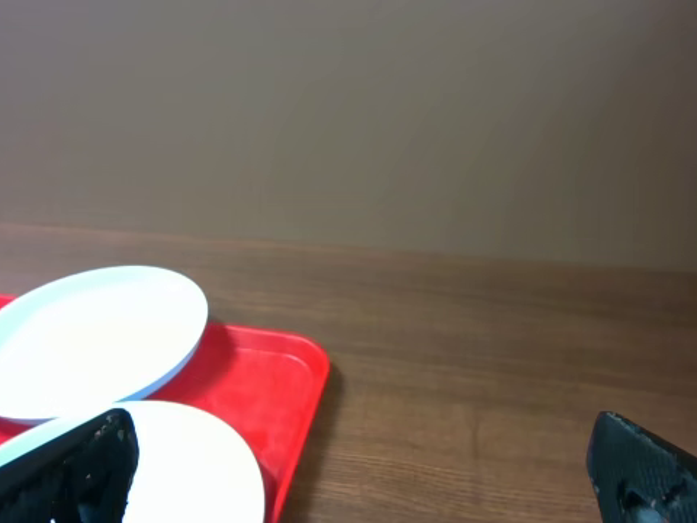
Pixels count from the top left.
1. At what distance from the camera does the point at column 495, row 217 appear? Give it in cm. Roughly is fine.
59
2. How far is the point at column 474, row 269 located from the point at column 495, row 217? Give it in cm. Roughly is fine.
7
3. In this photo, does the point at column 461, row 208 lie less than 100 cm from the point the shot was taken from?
Yes
